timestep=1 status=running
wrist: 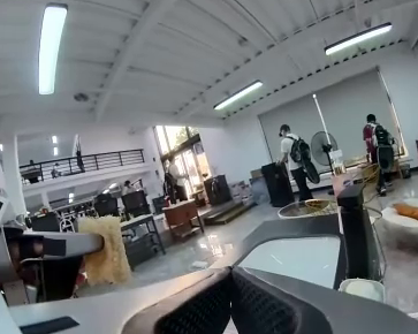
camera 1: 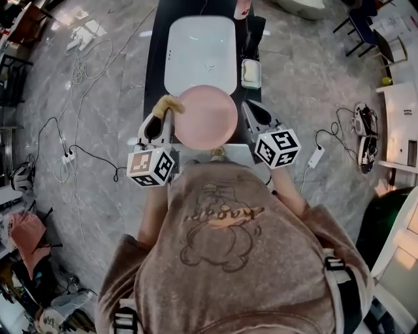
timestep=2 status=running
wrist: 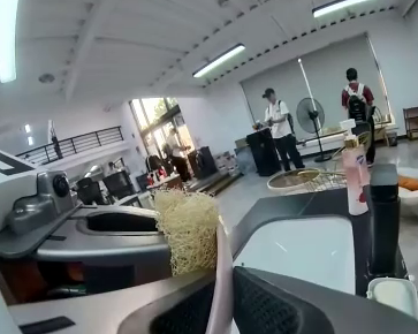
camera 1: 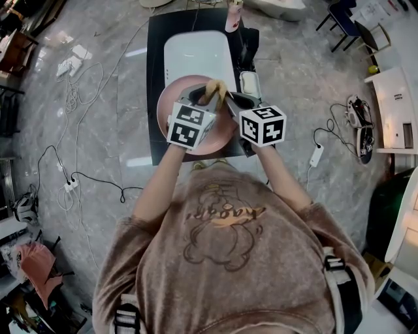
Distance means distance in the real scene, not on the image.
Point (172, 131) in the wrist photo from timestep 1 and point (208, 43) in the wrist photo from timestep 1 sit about 3.88 m from each other.
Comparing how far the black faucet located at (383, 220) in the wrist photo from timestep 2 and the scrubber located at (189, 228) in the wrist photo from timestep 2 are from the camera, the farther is the black faucet.
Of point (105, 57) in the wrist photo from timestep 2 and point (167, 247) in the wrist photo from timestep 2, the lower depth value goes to point (167, 247) in the wrist photo from timestep 2.
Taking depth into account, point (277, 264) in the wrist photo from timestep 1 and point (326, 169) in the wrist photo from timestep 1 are 4.33 m apart.
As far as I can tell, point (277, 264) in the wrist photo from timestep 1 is 0.44 m from the camera.
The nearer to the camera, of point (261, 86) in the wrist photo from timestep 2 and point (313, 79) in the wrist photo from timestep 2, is point (313, 79) in the wrist photo from timestep 2.
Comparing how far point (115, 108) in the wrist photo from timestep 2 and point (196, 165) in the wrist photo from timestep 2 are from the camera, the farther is point (115, 108) in the wrist photo from timestep 2.
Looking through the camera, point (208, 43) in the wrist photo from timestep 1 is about 2.29 m away.
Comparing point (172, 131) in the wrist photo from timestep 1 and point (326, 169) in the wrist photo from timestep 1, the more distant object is point (172, 131) in the wrist photo from timestep 1.
